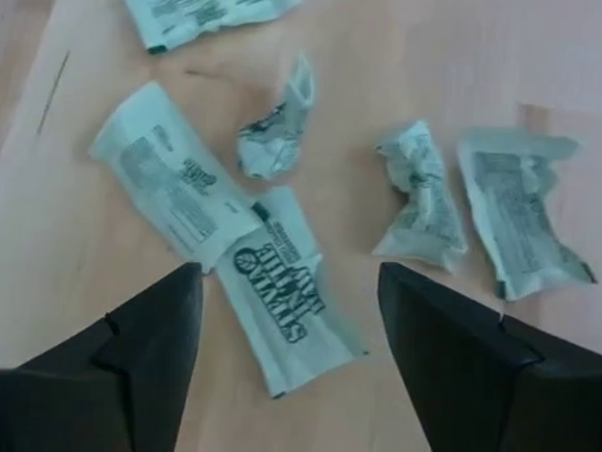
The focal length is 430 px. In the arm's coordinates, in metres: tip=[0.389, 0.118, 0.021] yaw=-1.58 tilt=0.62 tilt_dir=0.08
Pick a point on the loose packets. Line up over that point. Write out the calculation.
Loose packets: at (282, 287)
Spot straight below the gripper: (300, 293)
Offset right in the picture ≈ -0.006 m
Offset up in the picture ≈ 0.002 m
Picture right, in the arm's axes = (cos(yaw), sin(yaw)) = (cos(-1.58), sin(-1.58)) = (-0.009, -1.000)
Picture up, in the arm's axes = (-sin(yaw), cos(yaw)) = (1.000, -0.009)
Move = offset right × picture right + offset up × picture up = -0.006 × (-0.009, -1.000) + 0.002 × (1.000, -0.009) = (0.002, 0.006) m
New position = tip + move = (0.389, 0.118) + (0.002, 0.006) = (0.391, 0.124) m
Length of the move = √(0.002² + 0.006²) = 0.006 m
Lined up to begin with (within 0.02 m)? 0.006 < 0.02, so yes
